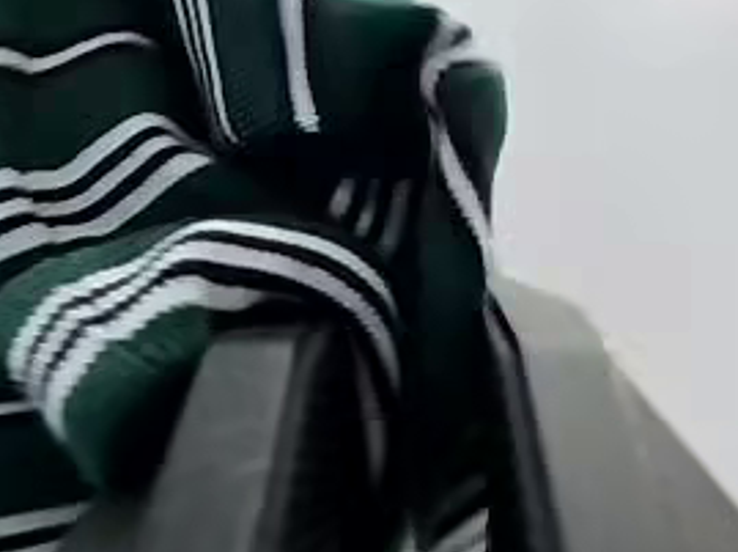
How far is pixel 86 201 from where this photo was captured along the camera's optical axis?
0.292ft

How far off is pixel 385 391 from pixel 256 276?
1.6 cm

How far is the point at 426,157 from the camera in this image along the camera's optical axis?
0.081 m

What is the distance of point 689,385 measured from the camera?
127 millimetres

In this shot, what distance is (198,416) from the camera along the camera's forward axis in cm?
6.2

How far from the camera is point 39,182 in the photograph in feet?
0.299

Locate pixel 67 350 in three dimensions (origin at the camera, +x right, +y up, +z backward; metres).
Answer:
(-0.025, -0.006, -0.072)

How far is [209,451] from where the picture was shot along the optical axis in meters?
0.059

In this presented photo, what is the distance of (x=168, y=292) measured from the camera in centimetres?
7.3

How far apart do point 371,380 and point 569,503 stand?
0.024m

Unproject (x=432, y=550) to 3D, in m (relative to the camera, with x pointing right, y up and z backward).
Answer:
(0.006, -0.026, -0.079)

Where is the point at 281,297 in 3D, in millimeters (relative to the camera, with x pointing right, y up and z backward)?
(-8, -2, -74)

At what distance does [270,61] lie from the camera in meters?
0.086

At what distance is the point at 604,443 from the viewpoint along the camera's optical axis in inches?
2.38
